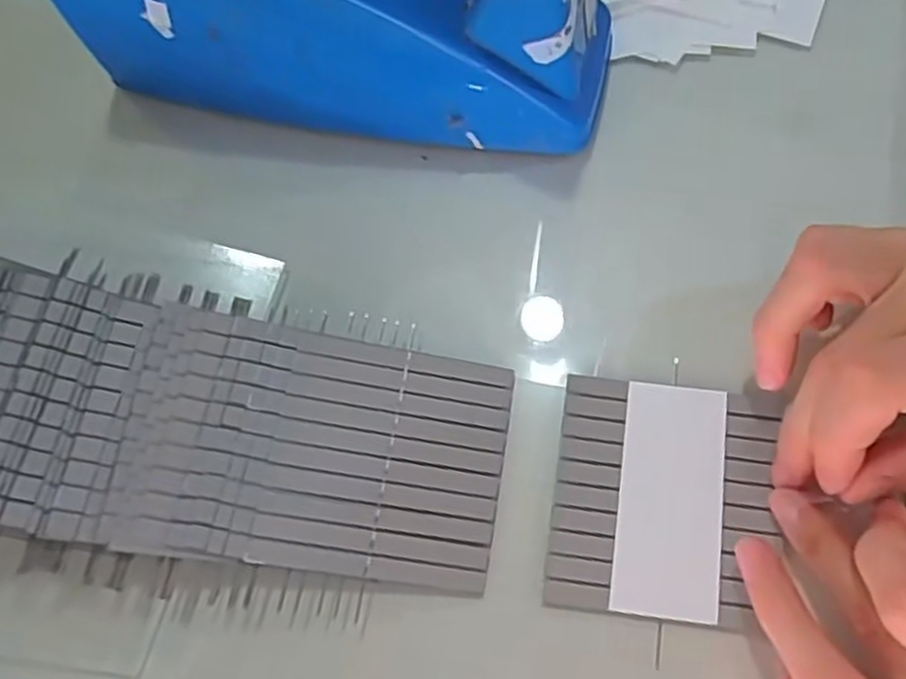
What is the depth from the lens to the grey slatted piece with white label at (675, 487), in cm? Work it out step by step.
Edges: (683, 386), (655, 621)
Physical size across the line of sight ≈ 8.2 cm
Size in the image = sqrt((683 - 655)^2 + (621 - 386)^2) = 237 px
Focal length ≈ 770 px
Distance = focal length * physical size / size in the image = 770 * 8.2 / 237 = 26.6 cm
